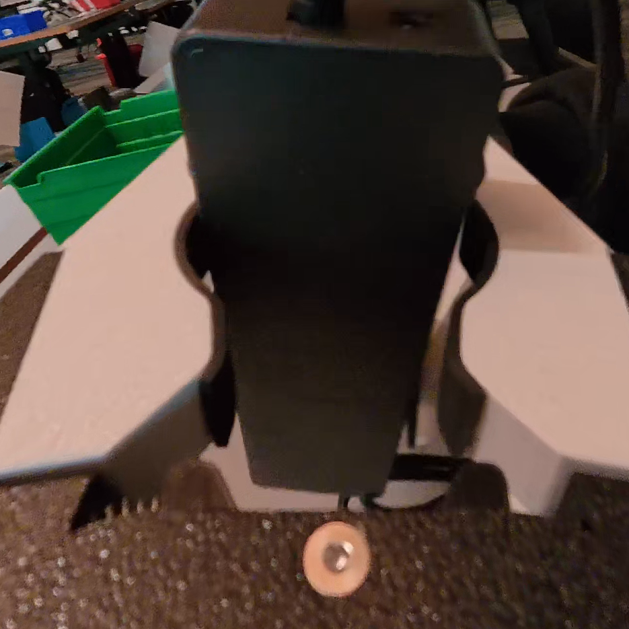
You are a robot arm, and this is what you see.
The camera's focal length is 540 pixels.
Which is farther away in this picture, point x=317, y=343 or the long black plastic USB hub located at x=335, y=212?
Point x=317, y=343 is the more distant one.

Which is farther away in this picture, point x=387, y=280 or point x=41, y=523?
Point x=387, y=280 is the more distant one.

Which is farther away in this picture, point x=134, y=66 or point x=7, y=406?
Point x=134, y=66 is the more distant one.

